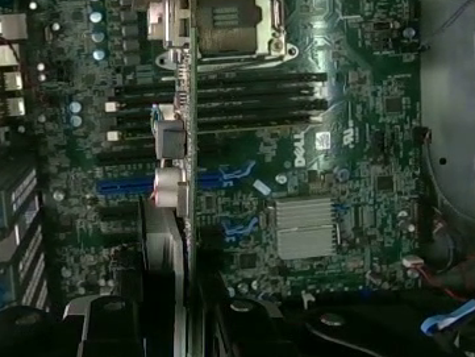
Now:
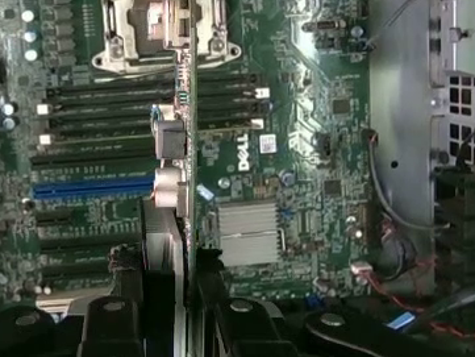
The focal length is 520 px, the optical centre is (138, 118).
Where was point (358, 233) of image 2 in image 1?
[410, 227]
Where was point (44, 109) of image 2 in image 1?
[111, 107]
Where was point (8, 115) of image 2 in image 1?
[75, 112]
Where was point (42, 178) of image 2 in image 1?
[106, 174]
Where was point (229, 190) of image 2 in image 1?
[286, 185]
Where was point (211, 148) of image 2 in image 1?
[269, 144]
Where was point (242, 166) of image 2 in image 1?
[298, 162]
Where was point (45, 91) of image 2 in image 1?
[112, 89]
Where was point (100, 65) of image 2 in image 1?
[163, 64]
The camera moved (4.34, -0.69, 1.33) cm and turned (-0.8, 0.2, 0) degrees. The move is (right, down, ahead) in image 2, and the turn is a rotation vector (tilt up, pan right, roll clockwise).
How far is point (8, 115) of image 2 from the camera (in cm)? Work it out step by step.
Match in image 1: (75, 112)
Lens distortion: small
Without the rotation = (75, 112) rotated by (0.8, -0.2, 0) degrees = (73, 105)
Shift in x = 73 - 8 = 65 px
Pixels from centre = 73 - 138 = -65 px
Depth = (focal length * move right - pixels from centre * move ahead) / shift = (520 * 4.34 - (-65) * 1.33) / 65 = (2256.8 - (-86.45)) / 65 = 2343.25 / 65 = 36.0 cm
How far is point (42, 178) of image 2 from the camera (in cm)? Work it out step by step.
Match in image 1: (106, 174)
Lens distortion: small
Without the rotation = (106, 174) rotated by (0.8, -0.2, 0) degrees = (104, 167)
Shift in x = 104 - 42 = 62 px
Pixels from centre = 104 - 138 = -34 px
Depth = (focal length * move right - pixels from centre * move ahead) / shift = (520 * 4.34 - (-34) * 1.33) / 62 = (2256.8 - (-45.22)) / 62 = 2302.02 / 62 = 37.1 cm
